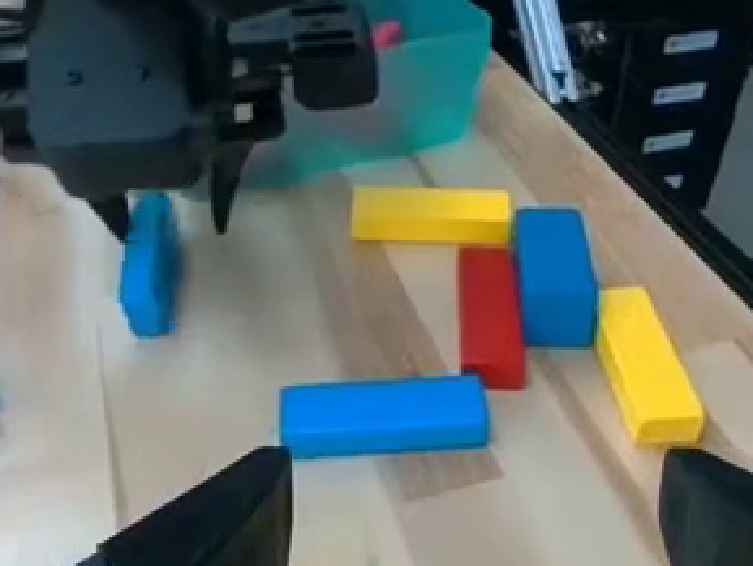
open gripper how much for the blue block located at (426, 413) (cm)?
approx. 2.6 centimeters
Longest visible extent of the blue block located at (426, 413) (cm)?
approx. 7.5 centimeters
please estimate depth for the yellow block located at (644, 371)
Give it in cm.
approx. 32.0 centimeters
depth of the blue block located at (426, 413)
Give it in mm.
approx. 304 millimeters
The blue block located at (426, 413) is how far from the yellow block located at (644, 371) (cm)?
approx. 8.6 centimeters
